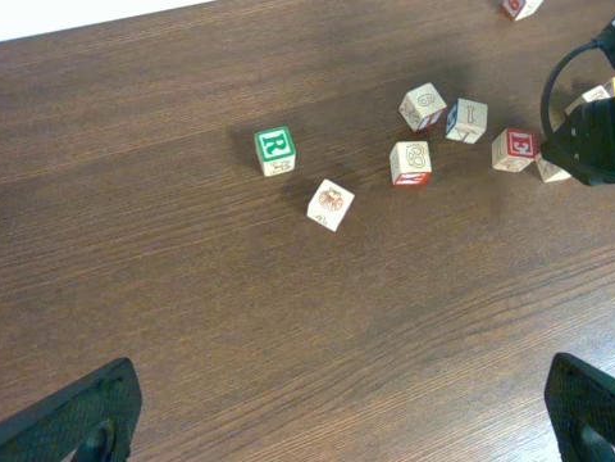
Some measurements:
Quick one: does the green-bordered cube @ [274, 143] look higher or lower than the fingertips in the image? Higher
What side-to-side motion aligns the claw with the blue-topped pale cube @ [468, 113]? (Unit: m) Right by 0.119 metres
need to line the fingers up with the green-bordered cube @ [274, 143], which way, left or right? Left
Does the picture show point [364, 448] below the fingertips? Yes
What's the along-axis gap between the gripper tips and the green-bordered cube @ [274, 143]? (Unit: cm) 29.3 centimetres
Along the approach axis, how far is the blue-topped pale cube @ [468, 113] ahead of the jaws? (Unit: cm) 34.4 centimetres
